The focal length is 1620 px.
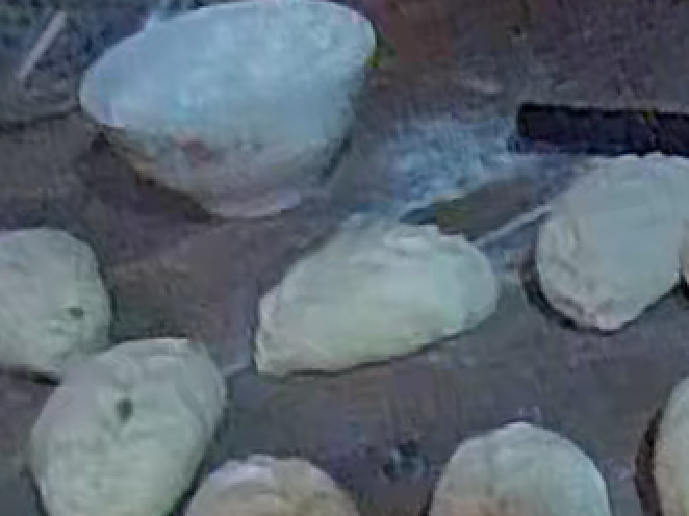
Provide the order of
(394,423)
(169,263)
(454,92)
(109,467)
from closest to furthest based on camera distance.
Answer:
(109,467) → (394,423) → (169,263) → (454,92)

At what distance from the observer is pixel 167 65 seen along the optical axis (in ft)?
2.947

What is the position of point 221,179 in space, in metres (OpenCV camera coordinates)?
(-0.063, -0.040, 0.851)

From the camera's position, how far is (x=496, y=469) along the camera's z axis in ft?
1.962

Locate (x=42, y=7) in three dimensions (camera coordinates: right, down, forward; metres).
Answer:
(-0.183, -0.153, 1.012)

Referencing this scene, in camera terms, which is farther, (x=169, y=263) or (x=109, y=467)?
(x=169, y=263)

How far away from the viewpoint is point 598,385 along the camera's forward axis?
719 millimetres

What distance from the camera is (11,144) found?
3.391 ft

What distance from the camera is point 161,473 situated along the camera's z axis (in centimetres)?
65.6

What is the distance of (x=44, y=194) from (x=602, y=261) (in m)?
0.458

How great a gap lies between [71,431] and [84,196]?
0.415m

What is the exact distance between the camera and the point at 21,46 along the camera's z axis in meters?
1.010

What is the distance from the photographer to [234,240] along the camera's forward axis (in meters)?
0.867

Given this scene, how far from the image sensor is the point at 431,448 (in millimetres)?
717

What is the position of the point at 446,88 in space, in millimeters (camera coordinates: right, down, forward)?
(59, -99, 945)

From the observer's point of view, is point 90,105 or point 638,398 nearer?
point 638,398

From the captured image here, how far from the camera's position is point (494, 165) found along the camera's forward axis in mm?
880

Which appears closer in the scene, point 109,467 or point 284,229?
point 109,467

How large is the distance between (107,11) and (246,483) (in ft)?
1.642

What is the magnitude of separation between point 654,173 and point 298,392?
0.198 metres

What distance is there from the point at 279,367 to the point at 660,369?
0.170 meters

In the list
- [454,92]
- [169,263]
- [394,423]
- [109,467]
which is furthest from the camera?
[454,92]

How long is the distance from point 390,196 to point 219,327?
12.2 cm
